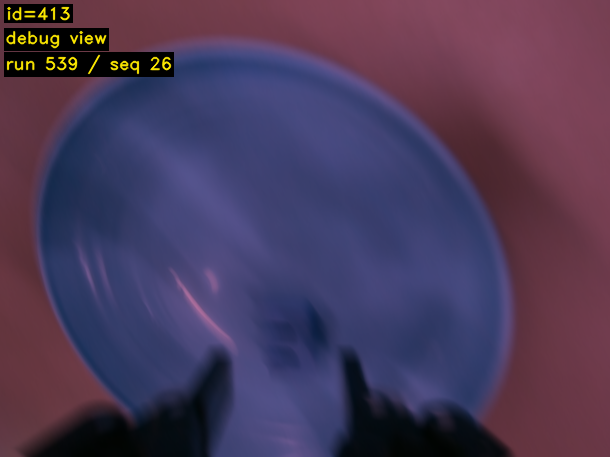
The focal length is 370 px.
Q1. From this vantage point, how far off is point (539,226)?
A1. The depth is 136 mm.

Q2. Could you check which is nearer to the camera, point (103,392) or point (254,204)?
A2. It looks like point (254,204) is nearer.

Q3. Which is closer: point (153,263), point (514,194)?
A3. It's point (514,194).

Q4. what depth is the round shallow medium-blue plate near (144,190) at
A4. The round shallow medium-blue plate near (144,190) sits about 162 mm away.

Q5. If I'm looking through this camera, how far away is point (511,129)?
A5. Its depth is about 127 mm.

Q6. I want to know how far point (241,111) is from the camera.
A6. It's roughly 136 mm from the lens.

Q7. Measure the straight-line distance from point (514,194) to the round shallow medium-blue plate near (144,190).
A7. Close to 150 mm.

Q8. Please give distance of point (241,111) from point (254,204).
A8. About 37 mm, straight-line.

